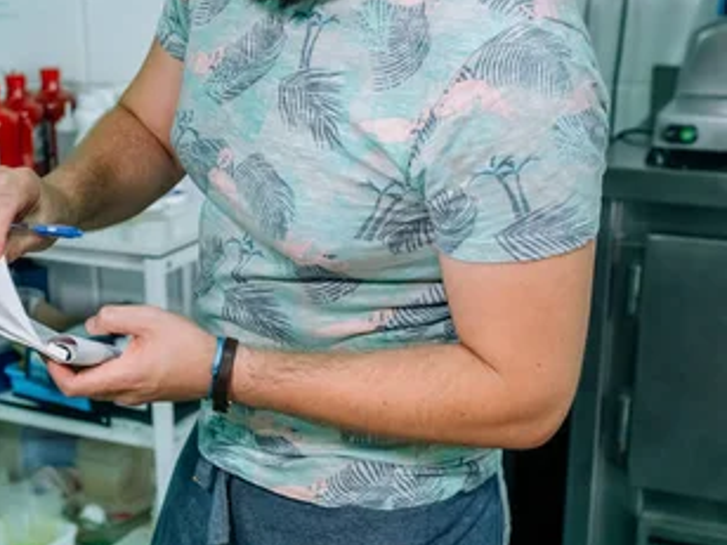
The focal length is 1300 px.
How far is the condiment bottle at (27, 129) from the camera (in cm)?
277.5
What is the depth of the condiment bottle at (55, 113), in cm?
280.9
